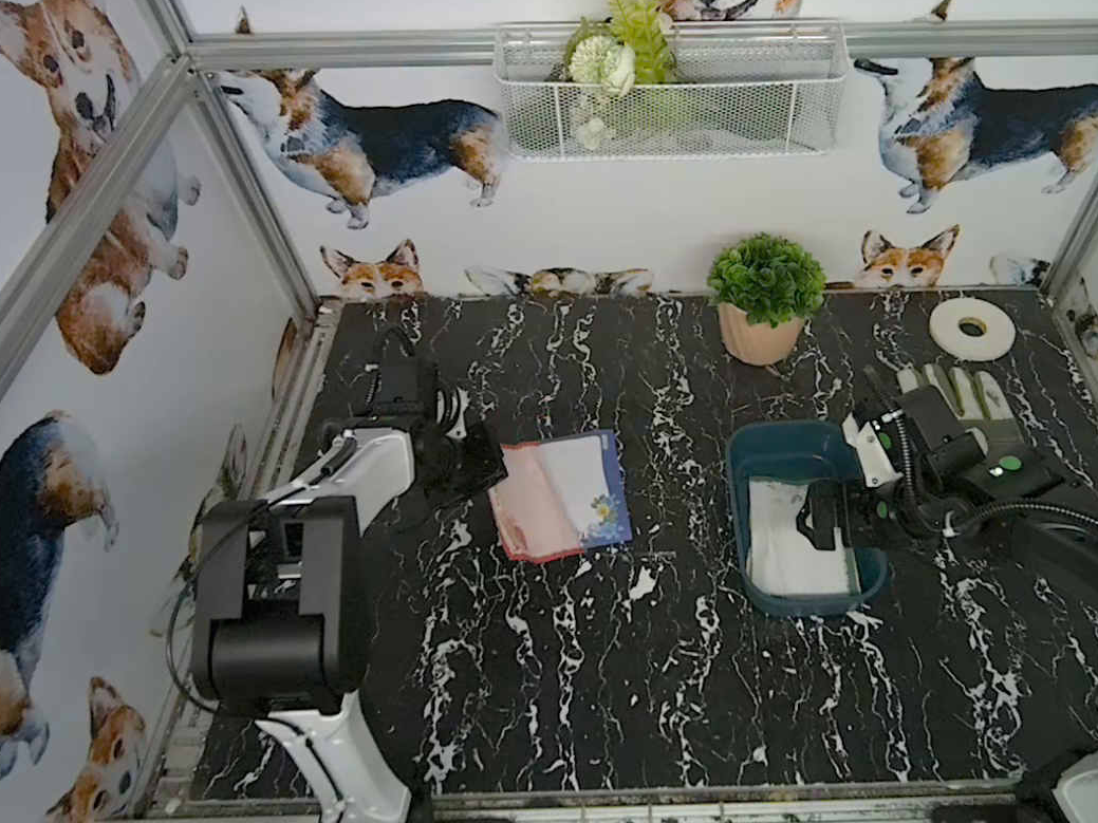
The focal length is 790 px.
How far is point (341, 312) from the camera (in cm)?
124.0
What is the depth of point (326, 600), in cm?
49.5
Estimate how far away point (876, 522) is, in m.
0.734
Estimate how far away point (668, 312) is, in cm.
122.8
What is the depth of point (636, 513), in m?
0.998
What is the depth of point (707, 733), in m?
0.832
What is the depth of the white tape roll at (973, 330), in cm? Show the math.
Endpoints: (929, 330), (1017, 330)
Actual size ≈ 13.2 cm
Apparent size = 1017 - 929 = 88 px
Depth = focal length * actual size / apparent size = 790 * 13.2 / 88 = 118.5 cm
